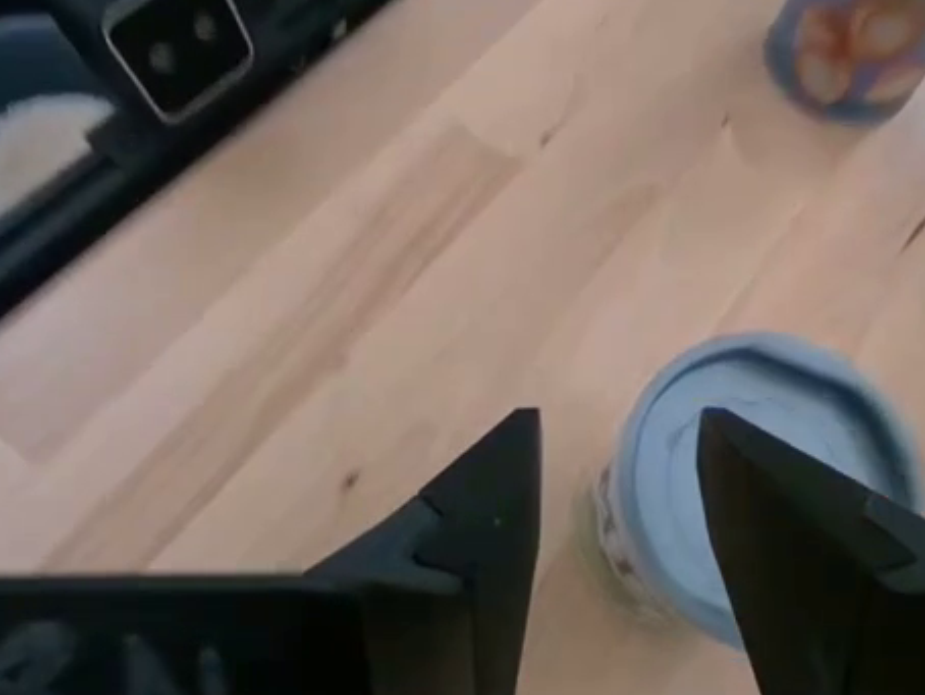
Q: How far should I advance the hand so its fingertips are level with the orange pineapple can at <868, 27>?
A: around 165 millimeters
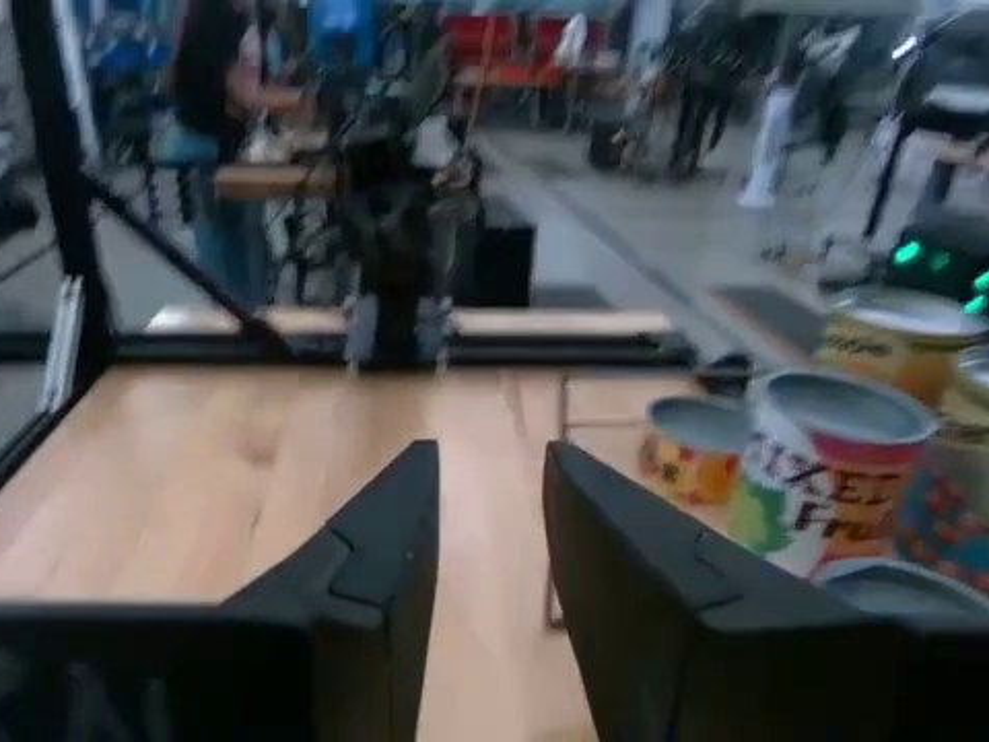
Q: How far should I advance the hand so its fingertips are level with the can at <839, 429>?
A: around 142 millimeters
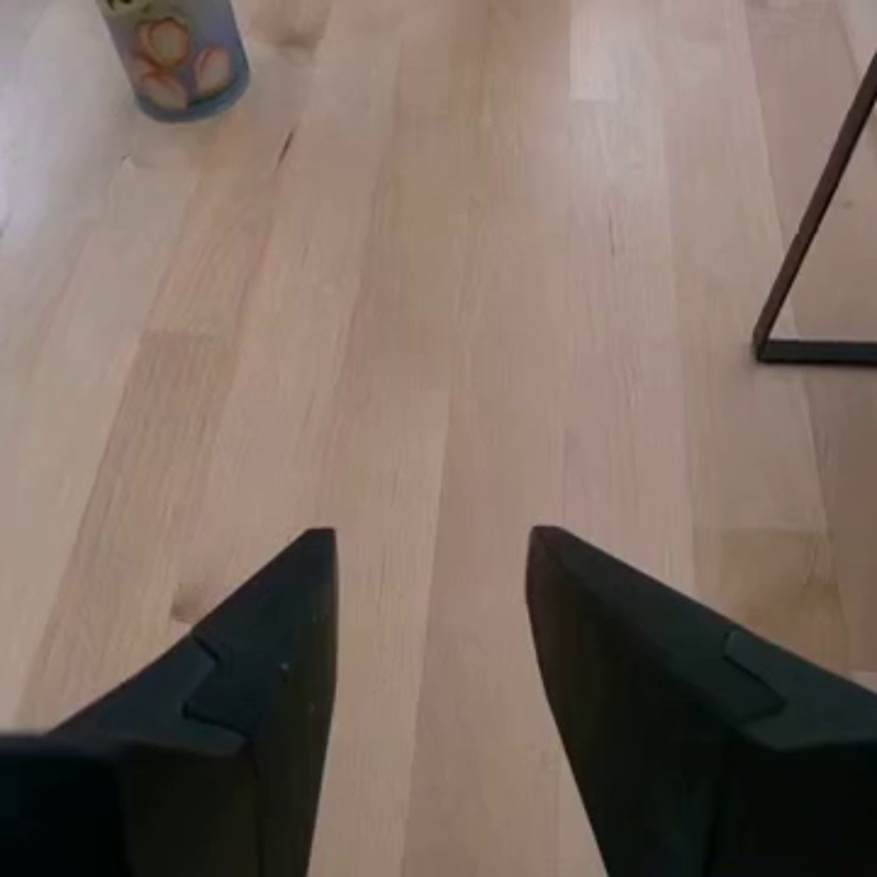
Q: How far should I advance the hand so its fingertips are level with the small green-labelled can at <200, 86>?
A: around 362 millimeters
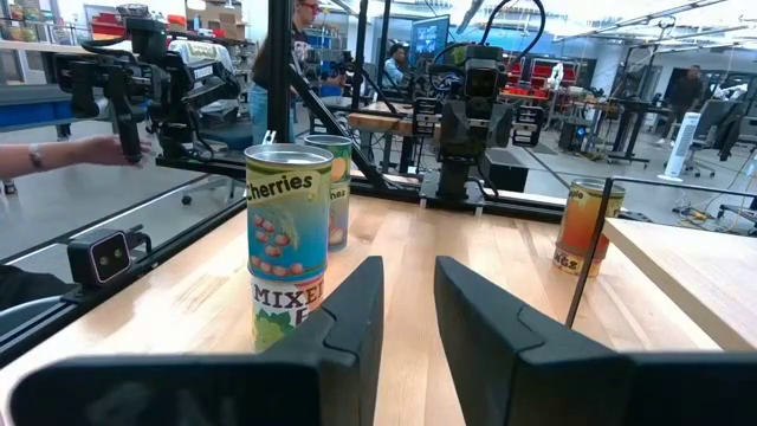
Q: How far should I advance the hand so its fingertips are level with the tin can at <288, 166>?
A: around 169 millimeters
